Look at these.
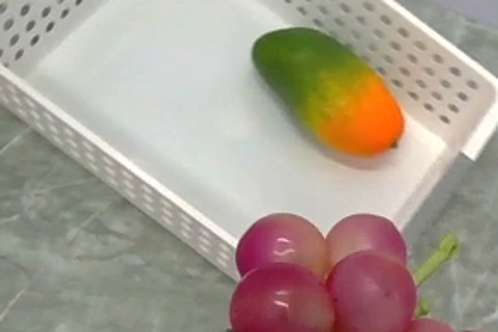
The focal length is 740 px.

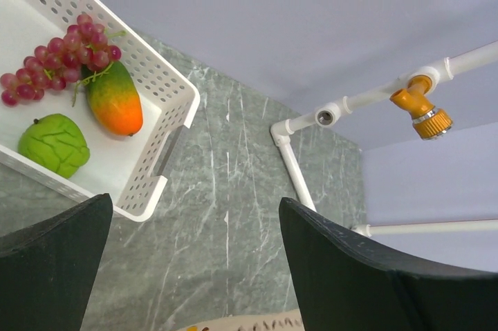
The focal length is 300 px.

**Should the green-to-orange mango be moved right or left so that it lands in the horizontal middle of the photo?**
right

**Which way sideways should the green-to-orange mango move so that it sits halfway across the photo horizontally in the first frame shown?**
left

